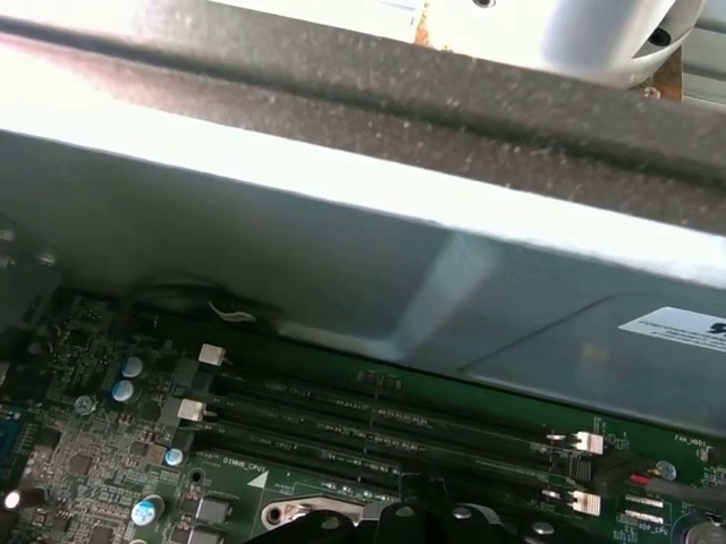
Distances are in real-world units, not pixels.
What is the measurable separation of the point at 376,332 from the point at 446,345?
0.027 m

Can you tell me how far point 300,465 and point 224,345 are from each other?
56 millimetres

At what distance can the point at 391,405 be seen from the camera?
6.98 inches

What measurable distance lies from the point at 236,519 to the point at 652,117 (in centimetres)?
17.5

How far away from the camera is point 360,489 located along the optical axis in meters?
0.167

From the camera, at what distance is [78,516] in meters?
0.160

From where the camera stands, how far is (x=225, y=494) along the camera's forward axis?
0.540 ft

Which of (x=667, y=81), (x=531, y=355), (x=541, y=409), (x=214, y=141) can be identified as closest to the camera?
(x=214, y=141)

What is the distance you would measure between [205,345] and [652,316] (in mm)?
139

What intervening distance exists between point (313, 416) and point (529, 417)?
0.280 ft

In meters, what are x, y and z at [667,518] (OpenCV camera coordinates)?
(0.117, 0.093, 0.171)

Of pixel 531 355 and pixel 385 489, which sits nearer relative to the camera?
pixel 531 355

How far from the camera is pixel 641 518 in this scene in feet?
0.559

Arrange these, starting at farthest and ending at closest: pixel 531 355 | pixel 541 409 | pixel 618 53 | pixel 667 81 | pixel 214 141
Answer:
pixel 667 81 → pixel 618 53 → pixel 541 409 → pixel 531 355 → pixel 214 141

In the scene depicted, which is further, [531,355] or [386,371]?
[386,371]

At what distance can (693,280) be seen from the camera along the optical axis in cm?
4.0

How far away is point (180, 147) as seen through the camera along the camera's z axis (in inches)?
1.63

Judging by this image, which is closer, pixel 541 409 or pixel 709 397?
pixel 709 397

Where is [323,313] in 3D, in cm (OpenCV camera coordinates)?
(-1.3, 1.2, 14.8)

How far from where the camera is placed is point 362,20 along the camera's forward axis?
268 mm

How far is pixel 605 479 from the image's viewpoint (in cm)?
15.3

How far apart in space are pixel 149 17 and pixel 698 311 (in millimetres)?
89

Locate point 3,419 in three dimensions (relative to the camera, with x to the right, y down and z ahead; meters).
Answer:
(-0.134, 0.053, 0.166)
